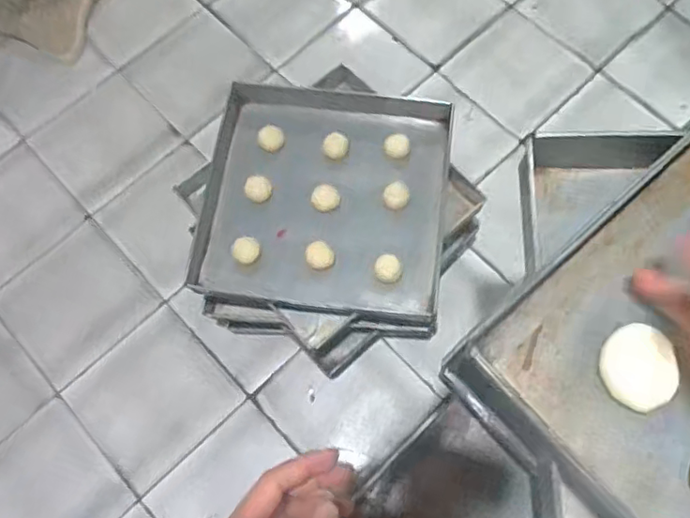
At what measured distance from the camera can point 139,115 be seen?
152.2 centimetres

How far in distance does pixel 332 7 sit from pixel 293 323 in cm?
93.5

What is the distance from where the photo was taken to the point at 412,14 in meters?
1.696

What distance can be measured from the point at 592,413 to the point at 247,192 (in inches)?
33.43

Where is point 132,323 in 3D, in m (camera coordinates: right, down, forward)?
(-0.484, 0.147, 1.391)

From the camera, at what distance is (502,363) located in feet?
1.533

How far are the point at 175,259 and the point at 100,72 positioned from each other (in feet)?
1.731

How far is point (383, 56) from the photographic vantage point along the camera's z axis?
5.673ft

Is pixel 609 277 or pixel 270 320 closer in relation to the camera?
pixel 609 277

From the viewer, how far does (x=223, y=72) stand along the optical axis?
1.566 m

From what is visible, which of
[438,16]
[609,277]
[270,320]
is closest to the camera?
[609,277]

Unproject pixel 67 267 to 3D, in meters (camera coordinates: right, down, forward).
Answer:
(-0.657, 0.021, 1.447)

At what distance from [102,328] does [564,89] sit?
1.297 m

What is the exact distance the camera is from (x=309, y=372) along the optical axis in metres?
1.341

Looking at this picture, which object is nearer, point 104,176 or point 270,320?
point 270,320

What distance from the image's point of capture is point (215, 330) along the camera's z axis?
4.491 ft

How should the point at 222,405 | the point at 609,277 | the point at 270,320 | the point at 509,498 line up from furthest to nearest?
the point at 222,405 → the point at 270,320 → the point at 509,498 → the point at 609,277

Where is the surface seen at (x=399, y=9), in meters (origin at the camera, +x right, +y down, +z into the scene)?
(0.154, -0.699, 1.686)

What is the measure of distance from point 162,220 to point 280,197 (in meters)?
0.436

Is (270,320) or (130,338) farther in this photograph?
(130,338)

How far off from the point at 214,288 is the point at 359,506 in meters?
0.676

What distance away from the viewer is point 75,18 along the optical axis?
5.153ft

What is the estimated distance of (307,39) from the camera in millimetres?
1619
